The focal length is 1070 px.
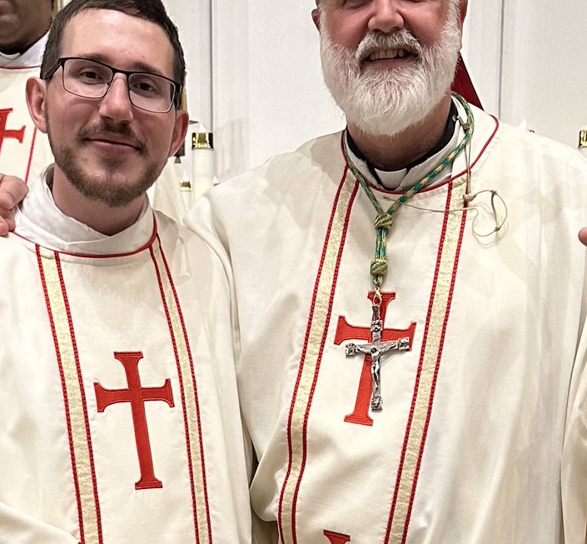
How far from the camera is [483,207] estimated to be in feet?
7.05

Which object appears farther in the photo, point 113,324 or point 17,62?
point 17,62

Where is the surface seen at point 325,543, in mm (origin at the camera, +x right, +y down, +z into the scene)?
(60, 512, 2061)

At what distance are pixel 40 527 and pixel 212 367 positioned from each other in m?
0.45

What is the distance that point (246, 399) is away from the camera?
7.10 ft

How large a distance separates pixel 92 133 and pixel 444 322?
756mm

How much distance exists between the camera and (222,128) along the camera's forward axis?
5.79m

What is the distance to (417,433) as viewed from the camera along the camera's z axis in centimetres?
202

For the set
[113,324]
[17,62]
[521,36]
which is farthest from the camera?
[521,36]

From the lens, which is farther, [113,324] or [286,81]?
[286,81]

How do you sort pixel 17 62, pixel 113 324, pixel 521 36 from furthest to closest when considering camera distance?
1. pixel 521 36
2. pixel 17 62
3. pixel 113 324

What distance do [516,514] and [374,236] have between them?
60 cm

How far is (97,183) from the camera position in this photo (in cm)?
193

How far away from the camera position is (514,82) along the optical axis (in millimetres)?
5269

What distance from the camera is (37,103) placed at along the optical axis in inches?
82.8

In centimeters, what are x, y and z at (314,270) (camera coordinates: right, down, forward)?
(4, 0, 219)

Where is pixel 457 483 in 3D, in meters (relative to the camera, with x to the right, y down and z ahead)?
(0.30, 0.39, 2.01)

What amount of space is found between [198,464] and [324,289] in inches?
16.8

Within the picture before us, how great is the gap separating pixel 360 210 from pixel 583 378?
1.83 feet

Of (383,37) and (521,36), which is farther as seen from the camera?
(521,36)

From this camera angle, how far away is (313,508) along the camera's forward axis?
2053mm

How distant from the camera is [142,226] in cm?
210

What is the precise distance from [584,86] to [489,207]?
287cm
